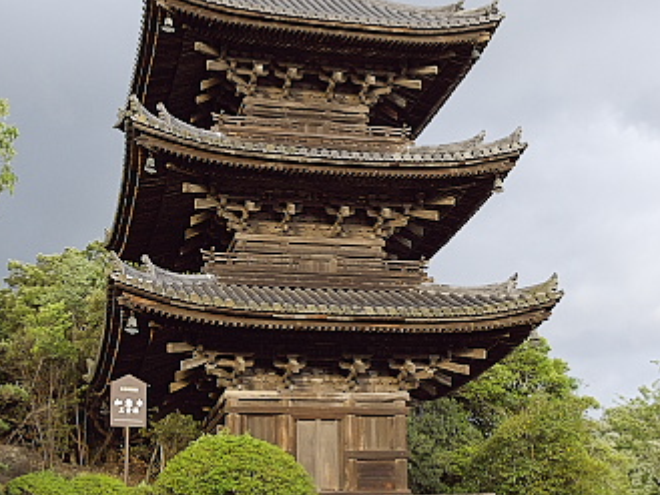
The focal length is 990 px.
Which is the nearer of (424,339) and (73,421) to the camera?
(424,339)

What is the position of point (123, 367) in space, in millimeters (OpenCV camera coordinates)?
(-4676, 2723, 22453)

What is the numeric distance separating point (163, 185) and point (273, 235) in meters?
2.60

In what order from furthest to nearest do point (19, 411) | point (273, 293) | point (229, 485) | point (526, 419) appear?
point (19, 411), point (526, 419), point (273, 293), point (229, 485)

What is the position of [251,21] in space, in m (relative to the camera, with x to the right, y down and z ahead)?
(-1.70, -4.92, 21.44)

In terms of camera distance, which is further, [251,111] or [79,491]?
[251,111]

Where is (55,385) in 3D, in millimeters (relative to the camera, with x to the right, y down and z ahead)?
(-10641, 5357, 38457)

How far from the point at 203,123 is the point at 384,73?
4730 mm

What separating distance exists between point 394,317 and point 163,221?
6825 mm

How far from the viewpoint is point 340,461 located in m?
20.1

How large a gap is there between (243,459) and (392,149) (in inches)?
336

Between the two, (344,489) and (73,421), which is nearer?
(344,489)

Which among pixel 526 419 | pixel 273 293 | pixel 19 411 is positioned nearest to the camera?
pixel 273 293

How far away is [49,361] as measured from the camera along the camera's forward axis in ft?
127

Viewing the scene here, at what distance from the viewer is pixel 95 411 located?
126ft

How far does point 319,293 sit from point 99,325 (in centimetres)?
2072

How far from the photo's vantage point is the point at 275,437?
65.3 ft

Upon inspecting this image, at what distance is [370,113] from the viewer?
78.1ft

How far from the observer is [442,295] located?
21.5m

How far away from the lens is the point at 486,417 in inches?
1552

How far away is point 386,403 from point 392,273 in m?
2.96

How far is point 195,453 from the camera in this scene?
58.2 feet

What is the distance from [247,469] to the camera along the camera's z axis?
17.3 m
